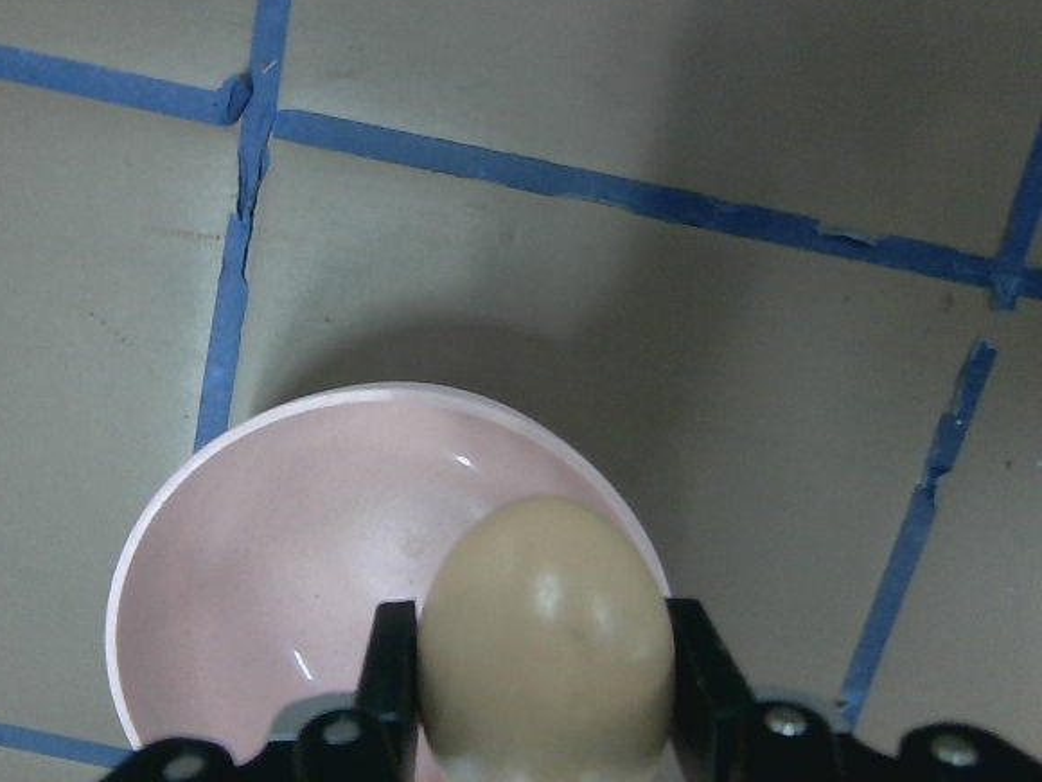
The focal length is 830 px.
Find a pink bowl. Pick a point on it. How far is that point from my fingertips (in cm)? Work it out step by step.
Where the fingertips would meet: at (536, 652), depth ≈ 16.0 cm
Pink bowl: at (326, 511), depth ≈ 27.1 cm
Forward = object depth − fingertip depth = 27.1 − 16.0 = 11.1 cm
Right of the fingertips ≈ -6.0 cm
Down from the fingertips ≈ -0.6 cm
Total distance = √(forward² + right² + down²) = √(11.1² + (-6.0)² + (-0.6)²) = 12.6 cm
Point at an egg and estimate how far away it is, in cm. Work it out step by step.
Position in the image: (545, 624)
Edge pixels: (419, 639), (672, 639)
Apparent size = 672 − 419 = 253 px
Real size ≈ 4.1 cm
Distance from the camera = focal length × real size / apparent size = 830 × 4.1 / 253 = 13.5 cm
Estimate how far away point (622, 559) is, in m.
0.135
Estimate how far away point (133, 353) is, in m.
0.272
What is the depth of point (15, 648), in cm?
29.7
